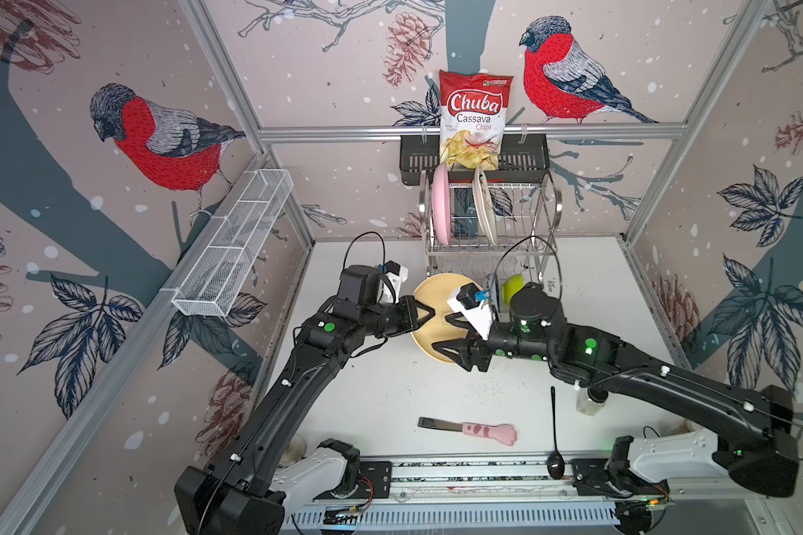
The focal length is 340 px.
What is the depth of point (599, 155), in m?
1.04
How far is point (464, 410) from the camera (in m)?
0.84
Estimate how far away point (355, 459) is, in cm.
66.6
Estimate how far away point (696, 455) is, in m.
0.51
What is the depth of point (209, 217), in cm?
78.4
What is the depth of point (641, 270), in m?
1.20
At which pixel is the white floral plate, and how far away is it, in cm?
(485, 201), 88.5 cm
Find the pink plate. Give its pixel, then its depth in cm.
(440, 191), 71.2 cm
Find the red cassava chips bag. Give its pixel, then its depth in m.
(472, 112), 0.845 m
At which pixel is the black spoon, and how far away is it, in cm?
(556, 467), 76.0 cm
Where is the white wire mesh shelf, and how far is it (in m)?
(228, 246), 0.782 m
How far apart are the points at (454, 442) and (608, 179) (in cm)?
92.5
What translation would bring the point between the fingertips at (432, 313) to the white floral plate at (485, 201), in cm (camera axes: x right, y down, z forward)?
13.0, -27.4, 15.6
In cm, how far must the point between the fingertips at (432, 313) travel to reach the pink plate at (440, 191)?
26.2
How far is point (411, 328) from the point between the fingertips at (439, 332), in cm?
5.2
